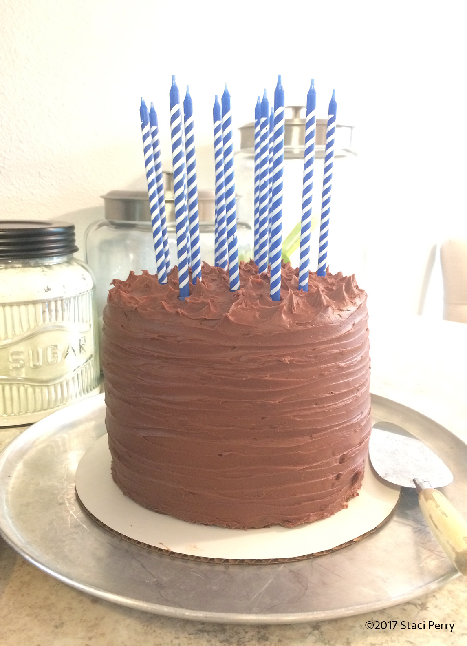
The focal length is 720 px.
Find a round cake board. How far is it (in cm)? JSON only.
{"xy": [225, 538], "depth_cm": 53.0}
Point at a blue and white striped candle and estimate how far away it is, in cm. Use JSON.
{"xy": [278, 191], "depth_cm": 53.6}
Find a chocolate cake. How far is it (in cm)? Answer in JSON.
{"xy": [238, 395], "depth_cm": 52.0}
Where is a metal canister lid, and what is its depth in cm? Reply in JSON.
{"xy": [299, 136], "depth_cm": 88.5}
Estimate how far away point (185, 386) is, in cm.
52.6
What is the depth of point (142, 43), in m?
0.886
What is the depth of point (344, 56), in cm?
109.3
